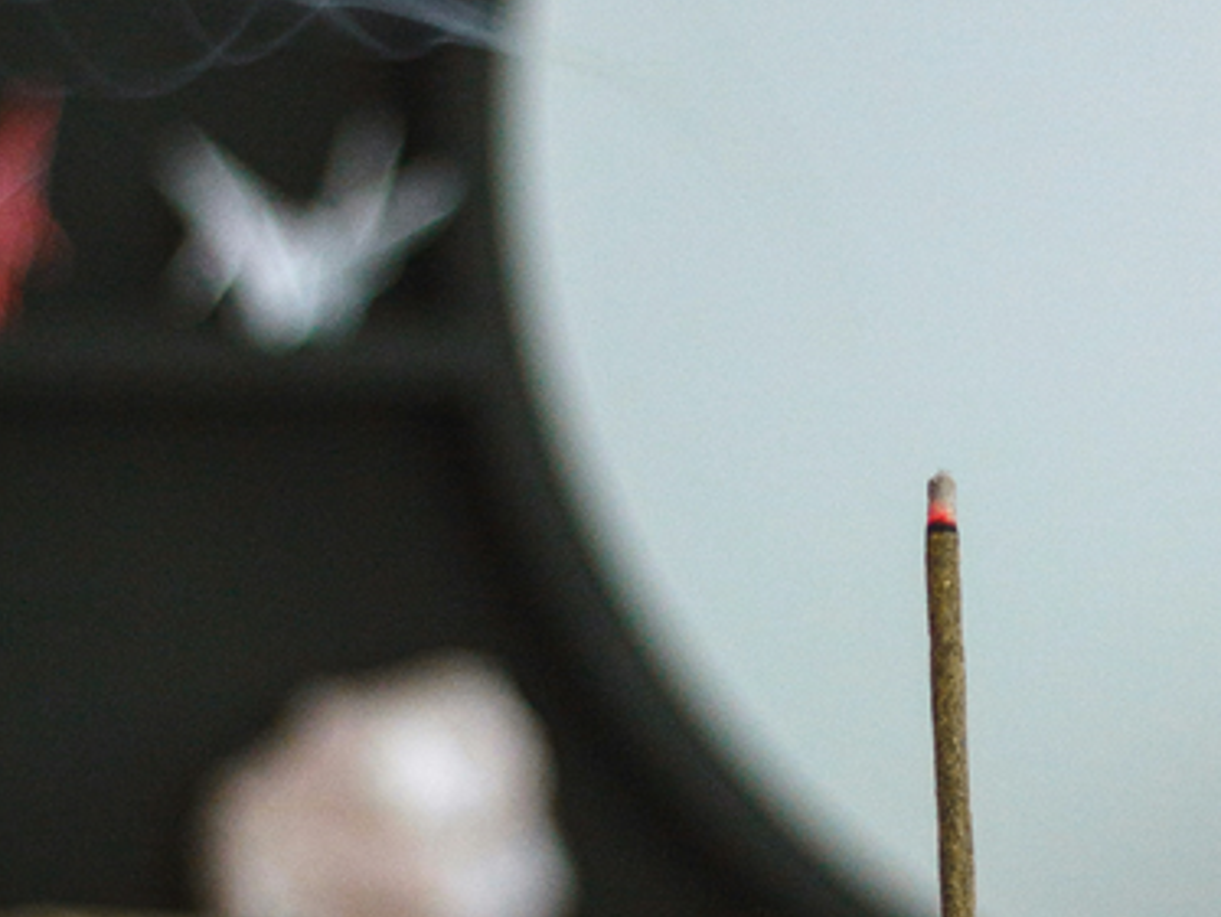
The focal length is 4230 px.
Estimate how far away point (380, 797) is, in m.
0.898
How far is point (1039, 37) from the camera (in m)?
0.935
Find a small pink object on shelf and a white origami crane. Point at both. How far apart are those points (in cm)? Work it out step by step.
Small pink object on shelf: pixel (396, 814), depth: about 89.8 cm
White origami crane: pixel (295, 239), depth: about 92.1 cm
Offset in the image plane: about 12.7 cm
Depth offset = 92.1 - 89.8 = 2.3 cm
Total distance = sqrt(offset in the image plane^2 + depth offset^2) = sqrt(12.7^2 + 2.3^2) = 12.9 cm
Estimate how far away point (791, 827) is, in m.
0.920
